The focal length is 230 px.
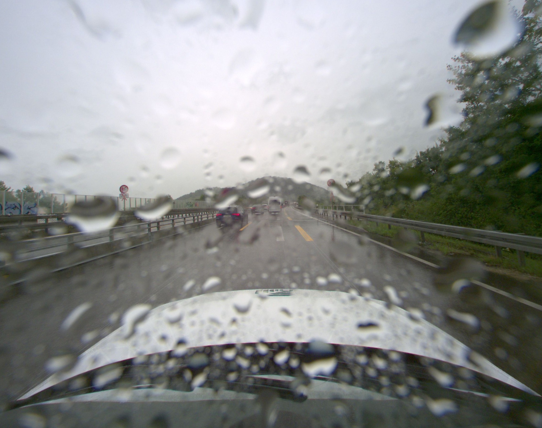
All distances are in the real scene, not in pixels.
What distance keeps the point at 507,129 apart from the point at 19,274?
16.2 meters

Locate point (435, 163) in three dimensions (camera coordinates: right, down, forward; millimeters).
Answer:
(18954, -5803, 26410)

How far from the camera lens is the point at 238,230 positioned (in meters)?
15.0

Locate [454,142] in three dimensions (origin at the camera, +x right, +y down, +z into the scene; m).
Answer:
(8.87, -3.41, 11.03)

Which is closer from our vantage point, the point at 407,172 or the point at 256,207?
the point at 407,172

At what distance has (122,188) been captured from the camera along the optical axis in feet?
65.8

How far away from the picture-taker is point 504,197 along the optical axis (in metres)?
8.91

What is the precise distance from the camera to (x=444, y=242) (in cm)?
769

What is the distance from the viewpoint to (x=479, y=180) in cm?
975

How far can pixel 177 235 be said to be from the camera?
12243 mm

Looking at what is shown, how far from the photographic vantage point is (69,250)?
615 cm

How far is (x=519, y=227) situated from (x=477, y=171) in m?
3.34

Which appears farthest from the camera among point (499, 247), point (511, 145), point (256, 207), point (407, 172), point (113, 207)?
point (256, 207)

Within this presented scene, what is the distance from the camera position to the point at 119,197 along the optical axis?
65.5 feet

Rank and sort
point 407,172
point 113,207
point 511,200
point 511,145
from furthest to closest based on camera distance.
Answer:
point 407,172
point 113,207
point 511,200
point 511,145

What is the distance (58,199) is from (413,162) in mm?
51068

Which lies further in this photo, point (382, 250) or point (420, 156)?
point (420, 156)

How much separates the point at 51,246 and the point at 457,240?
11.8m

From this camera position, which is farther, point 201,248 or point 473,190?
point 473,190

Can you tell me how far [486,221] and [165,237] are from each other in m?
13.3

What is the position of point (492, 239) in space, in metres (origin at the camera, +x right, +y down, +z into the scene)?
(5.00, 0.56, 5.27)

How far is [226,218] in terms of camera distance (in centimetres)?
1488

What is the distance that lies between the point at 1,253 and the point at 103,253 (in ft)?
8.78
